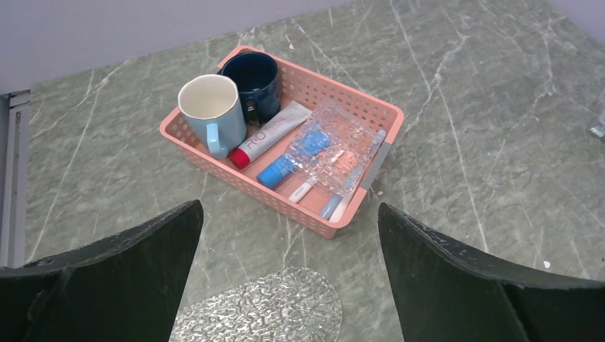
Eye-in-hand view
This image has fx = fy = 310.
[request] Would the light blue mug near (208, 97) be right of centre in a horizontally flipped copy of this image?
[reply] Yes
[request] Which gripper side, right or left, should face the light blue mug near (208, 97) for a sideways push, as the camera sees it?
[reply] Left
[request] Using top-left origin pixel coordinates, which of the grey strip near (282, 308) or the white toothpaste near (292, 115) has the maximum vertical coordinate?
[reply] The grey strip
